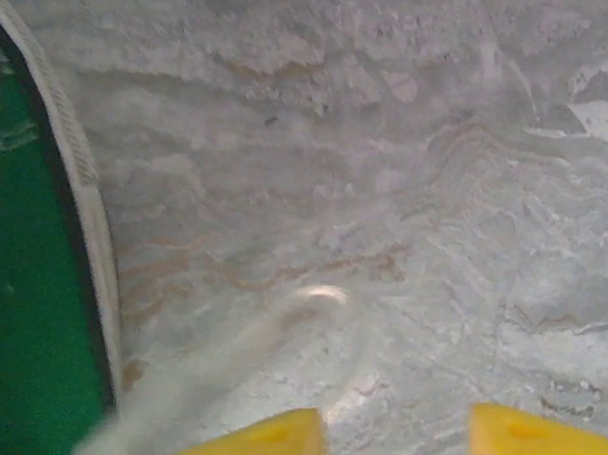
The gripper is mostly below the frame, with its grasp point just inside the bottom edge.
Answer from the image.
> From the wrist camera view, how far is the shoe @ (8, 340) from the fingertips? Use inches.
4.0
